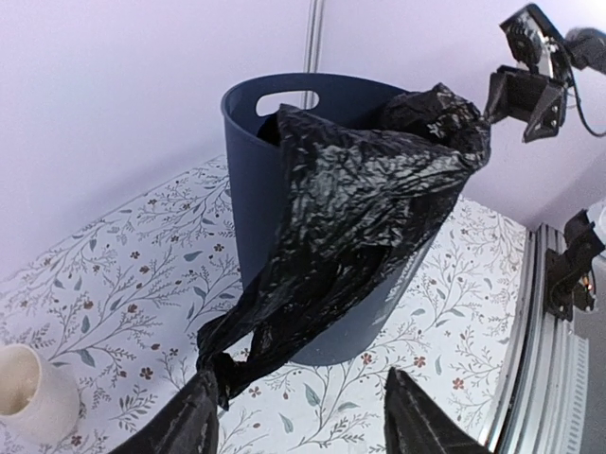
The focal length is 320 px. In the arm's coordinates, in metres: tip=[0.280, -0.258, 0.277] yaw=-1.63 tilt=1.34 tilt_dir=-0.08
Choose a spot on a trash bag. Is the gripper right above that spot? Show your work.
Trash bag: pixel (375, 191)
Spot straight below the gripper: below the picture
Offset right in the picture ~ 0.036 m
Offset up in the picture ~ 0.096 m
Picture right, in the arm's axes = (cos(yaw), sin(yaw)) = (cos(-1.63), sin(-1.63)) = (-0.059, -0.998)
Picture up, in the arm's axes = (-sin(yaw), cos(yaw)) = (0.998, -0.059)
Move = offset right * picture right + offset up * picture up = 0.036 * (-0.059, -0.998) + 0.096 * (0.998, -0.059) = (0.094, -0.042) m
Target = tip + move = (0.280, -0.258) + (0.094, -0.042) = (0.374, -0.300) m
Distance to move = sqrt(0.094**2 + (-0.042)**2) = 0.103 m
Lined up (within 0.02 m)? 0.103 >= 0.02, so no
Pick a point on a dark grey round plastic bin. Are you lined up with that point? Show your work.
Dark grey round plastic bin: pixel (350, 103)
Spot straight below the gripper: below the picture
Offset right in the picture ~ 0.060 m
Offset up in the picture ~ 0.331 m
Picture right, in the arm's axes = (cos(yaw), sin(yaw)) = (cos(-1.63), sin(-1.63)) = (-0.059, -0.998)
Picture up, in the arm's axes = (-sin(yaw), cos(yaw)) = (0.998, -0.059)
Move = offset right * picture right + offset up * picture up = 0.060 * (-0.059, -0.998) + 0.331 * (0.998, -0.059) = (0.327, -0.079) m
Target = tip + move = (0.280, -0.258) + (0.327, -0.079) = (0.607, -0.337) m
Distance to move = sqrt(0.327**2 + (-0.079)**2) = 0.336 m
Lined up (within 0.02 m)? 0.336 >= 0.02, so no
